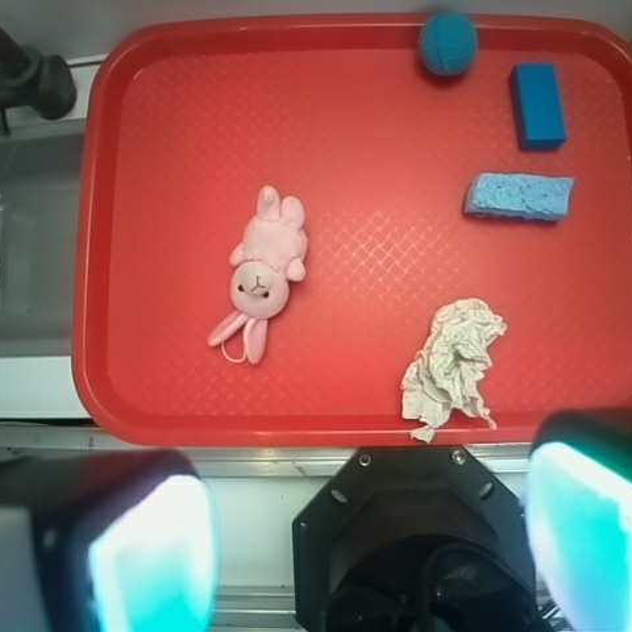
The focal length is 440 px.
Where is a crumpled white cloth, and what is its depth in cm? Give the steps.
Location: (454, 362)
Edge pixels: (447, 422), (460, 300)
Size in the image = sqrt((460 - 447)**2 + (422 - 300)**2) = 123 px
Real size ~ 7.9 cm
Distance from the camera = focal length * real size / size in the image = 440 * 7.9 / 123 = 28.3 cm
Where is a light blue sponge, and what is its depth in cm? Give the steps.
Location: (520, 196)
Edge pixels: (467, 192), (568, 201)
Size in the image = sqrt((568 - 467)**2 + (201 - 192)**2) = 101 px
Real size ~ 6.7 cm
Distance from the camera = focal length * real size / size in the image = 440 * 6.7 / 101 = 29.2 cm
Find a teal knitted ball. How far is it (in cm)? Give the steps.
Location: (447, 44)
Edge pixels: (419, 44), (477, 44)
Size in the image = 477 - 419 = 58 px
Real size ~ 4.0 cm
Distance from the camera = focal length * real size / size in the image = 440 * 4.0 / 58 = 30.3 cm
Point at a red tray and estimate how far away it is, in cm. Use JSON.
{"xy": [107, 382], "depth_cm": 28.8}
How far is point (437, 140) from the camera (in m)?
0.308
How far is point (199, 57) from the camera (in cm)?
31.1
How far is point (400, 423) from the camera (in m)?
0.284
